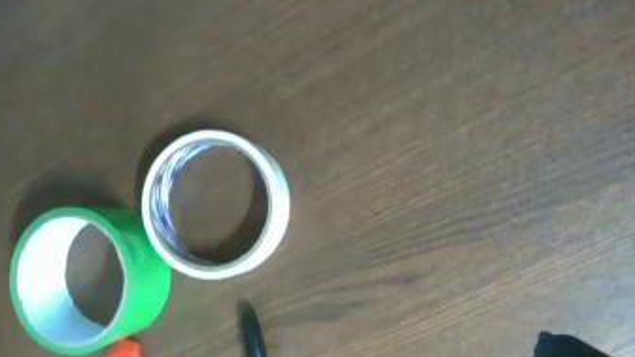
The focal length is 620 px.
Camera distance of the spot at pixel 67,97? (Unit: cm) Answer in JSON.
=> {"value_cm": 42.2}
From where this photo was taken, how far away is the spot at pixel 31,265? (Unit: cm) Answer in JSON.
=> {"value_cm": 38.0}
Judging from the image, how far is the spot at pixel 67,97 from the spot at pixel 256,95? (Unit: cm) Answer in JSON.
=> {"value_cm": 14.4}
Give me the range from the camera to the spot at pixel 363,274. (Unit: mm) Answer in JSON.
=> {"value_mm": 374}
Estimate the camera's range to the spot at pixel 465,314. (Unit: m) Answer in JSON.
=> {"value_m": 0.361}
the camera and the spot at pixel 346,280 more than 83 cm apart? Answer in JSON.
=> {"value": false}
